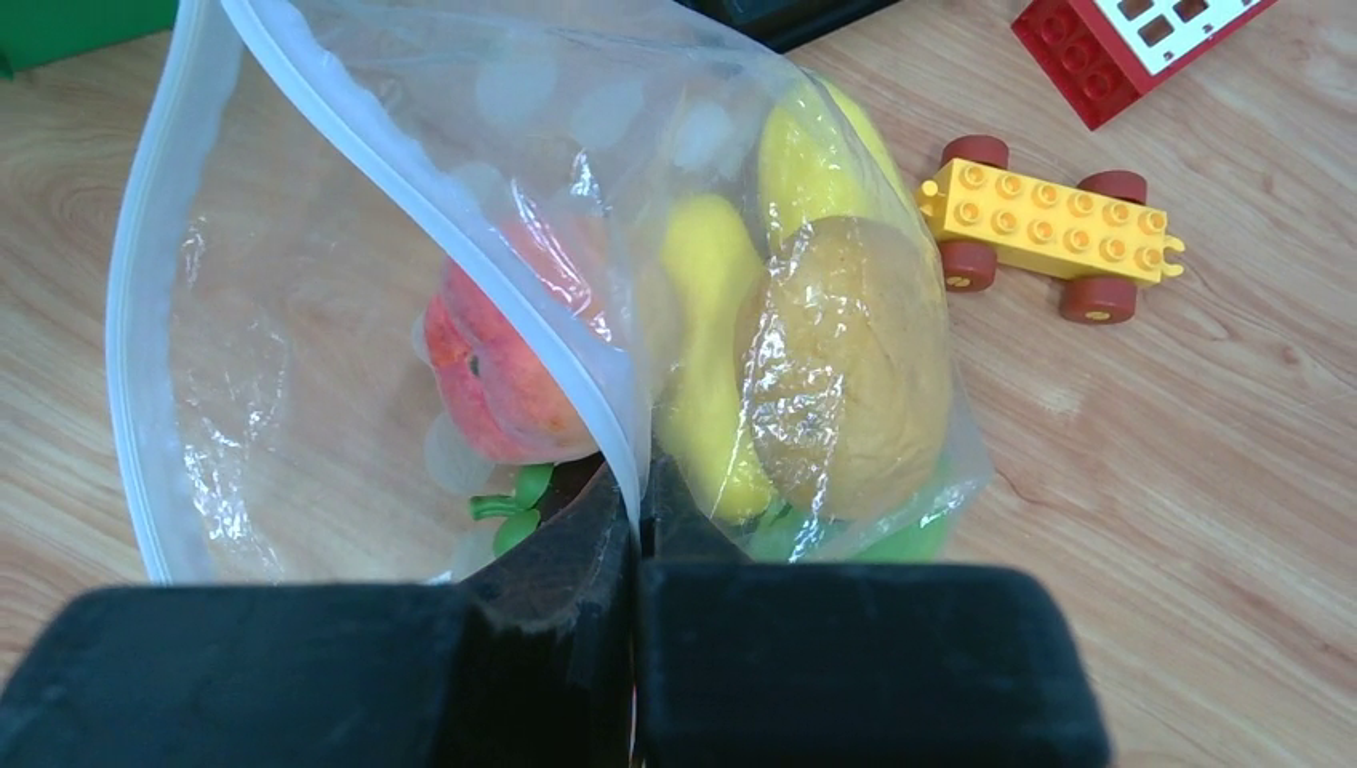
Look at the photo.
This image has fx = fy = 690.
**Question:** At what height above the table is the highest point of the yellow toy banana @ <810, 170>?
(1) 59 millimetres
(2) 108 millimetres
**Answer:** (2) 108 millimetres

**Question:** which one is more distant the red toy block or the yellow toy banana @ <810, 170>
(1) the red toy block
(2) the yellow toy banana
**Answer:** (1) the red toy block

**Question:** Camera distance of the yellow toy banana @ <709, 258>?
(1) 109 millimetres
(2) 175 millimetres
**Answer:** (2) 175 millimetres

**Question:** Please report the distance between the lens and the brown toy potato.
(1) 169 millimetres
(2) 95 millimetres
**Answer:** (1) 169 millimetres

